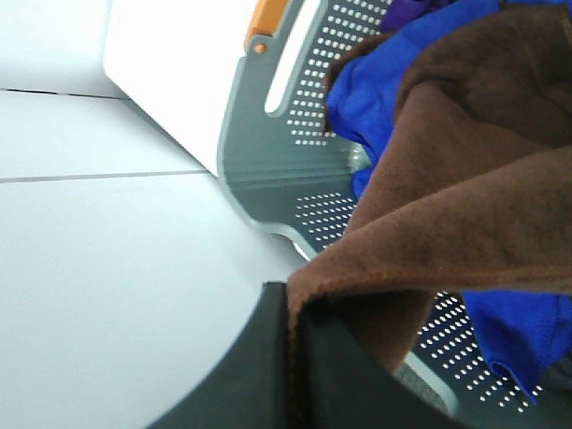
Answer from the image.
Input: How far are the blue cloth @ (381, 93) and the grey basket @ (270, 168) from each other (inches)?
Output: roughly 5.1 inches
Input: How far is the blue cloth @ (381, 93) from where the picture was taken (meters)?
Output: roughly 0.435 meters
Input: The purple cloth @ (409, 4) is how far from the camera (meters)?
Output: roughly 0.408 meters
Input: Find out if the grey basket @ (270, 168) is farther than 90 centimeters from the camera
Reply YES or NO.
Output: NO
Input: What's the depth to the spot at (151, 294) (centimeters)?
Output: roughly 48.2 centimeters
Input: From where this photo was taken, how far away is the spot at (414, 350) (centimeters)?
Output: roughly 34.9 centimeters
